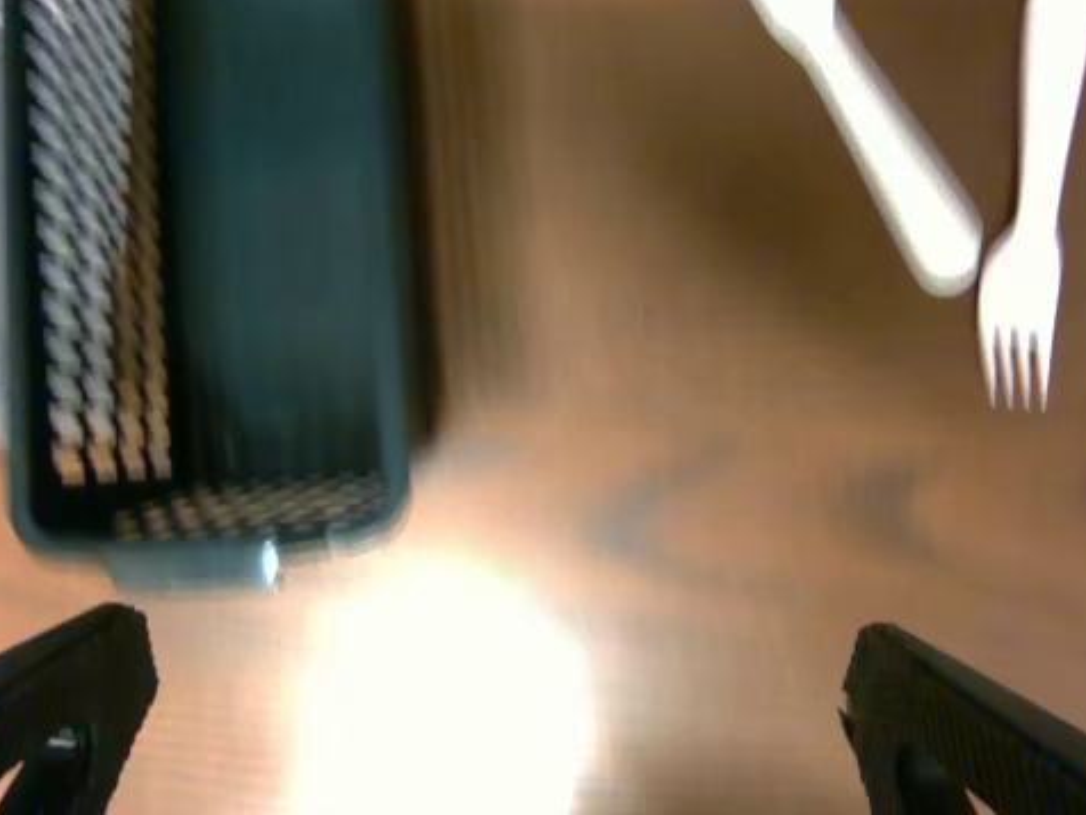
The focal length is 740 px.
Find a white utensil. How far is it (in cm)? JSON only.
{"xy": [927, 211], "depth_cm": 27.3}
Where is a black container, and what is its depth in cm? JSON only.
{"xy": [213, 176], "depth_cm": 31.6}
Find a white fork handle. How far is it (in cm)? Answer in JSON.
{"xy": [1050, 144], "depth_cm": 26.7}
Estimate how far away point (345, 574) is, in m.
0.30
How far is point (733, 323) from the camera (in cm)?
28.2
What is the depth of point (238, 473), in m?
0.31
